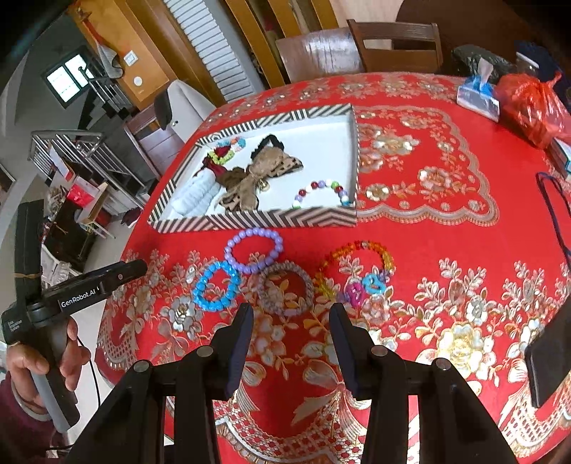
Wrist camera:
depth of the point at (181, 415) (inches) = 2
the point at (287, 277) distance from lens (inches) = 9
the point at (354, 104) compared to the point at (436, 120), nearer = point at (436, 120)
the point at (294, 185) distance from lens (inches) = 11
